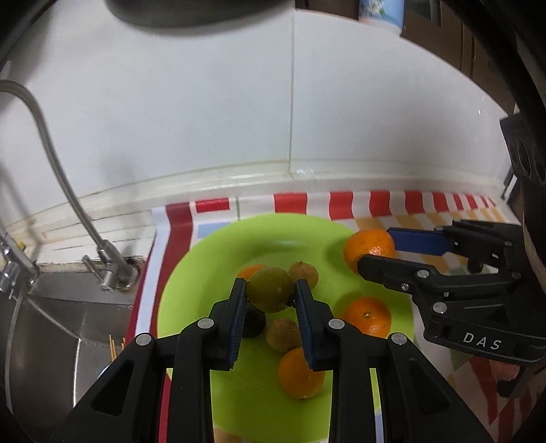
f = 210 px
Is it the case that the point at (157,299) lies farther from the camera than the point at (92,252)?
no

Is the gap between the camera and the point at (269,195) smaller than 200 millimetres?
no

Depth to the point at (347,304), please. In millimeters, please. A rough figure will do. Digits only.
169

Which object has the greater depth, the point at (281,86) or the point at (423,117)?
point at (423,117)

